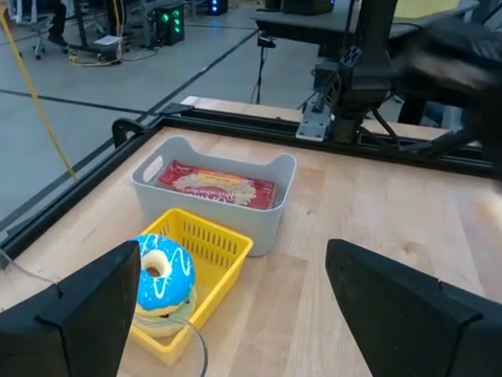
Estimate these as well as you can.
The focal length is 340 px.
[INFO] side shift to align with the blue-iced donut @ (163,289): 44 millimetres to the left.
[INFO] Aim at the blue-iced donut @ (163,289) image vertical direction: Down.
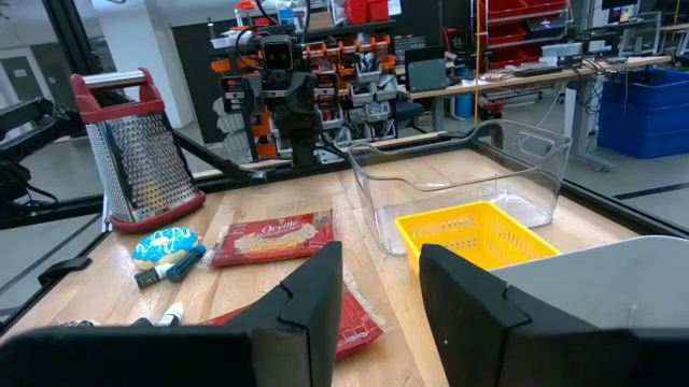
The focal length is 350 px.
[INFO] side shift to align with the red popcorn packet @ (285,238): 95 millimetres to the left.
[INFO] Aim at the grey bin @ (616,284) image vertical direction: Down.
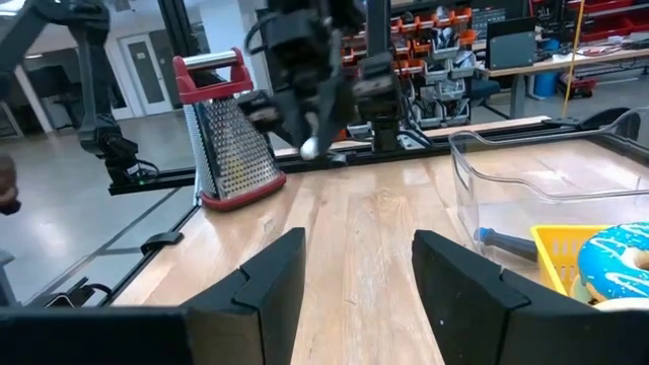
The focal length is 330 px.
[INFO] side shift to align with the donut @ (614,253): 197 millimetres to the right.
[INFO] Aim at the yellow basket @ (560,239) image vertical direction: Down.
